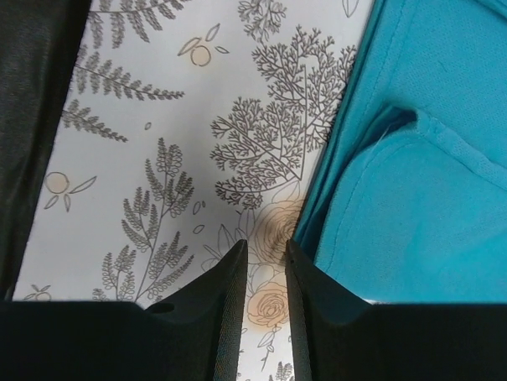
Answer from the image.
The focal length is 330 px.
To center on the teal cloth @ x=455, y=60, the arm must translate right.
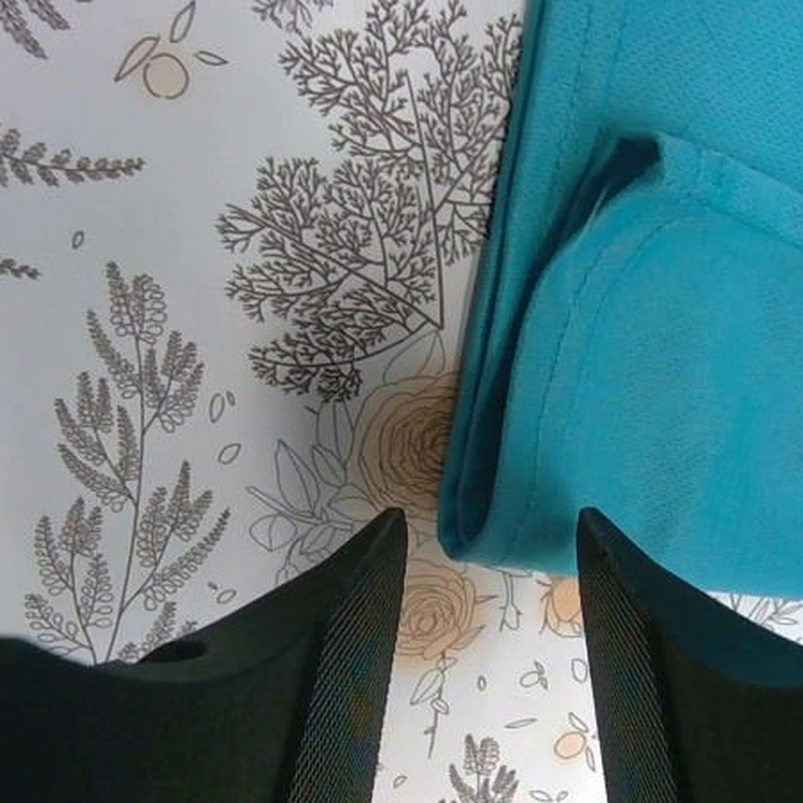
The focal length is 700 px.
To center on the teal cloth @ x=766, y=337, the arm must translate right.
